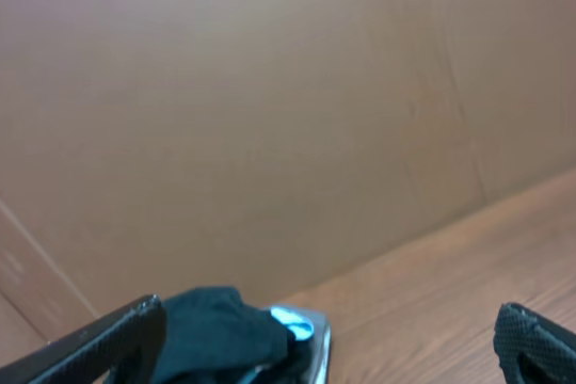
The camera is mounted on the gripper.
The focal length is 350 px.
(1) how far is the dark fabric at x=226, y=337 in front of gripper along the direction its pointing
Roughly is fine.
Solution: About 8 inches
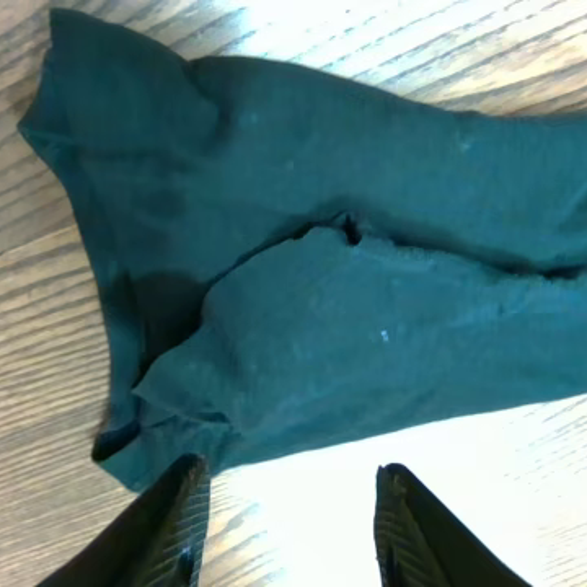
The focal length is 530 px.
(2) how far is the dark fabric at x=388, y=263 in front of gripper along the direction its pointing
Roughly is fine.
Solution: About 5 inches
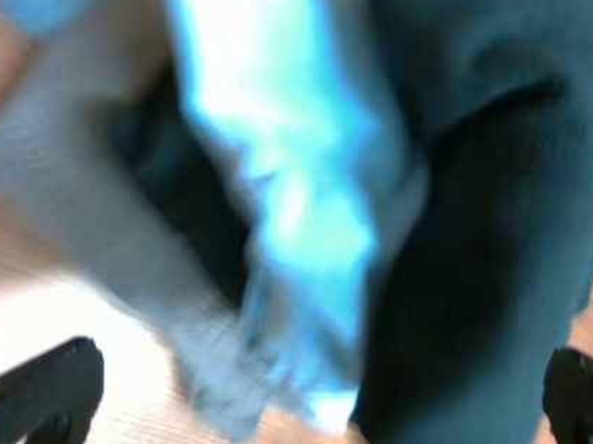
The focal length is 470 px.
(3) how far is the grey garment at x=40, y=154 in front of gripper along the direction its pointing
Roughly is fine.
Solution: About 4 inches
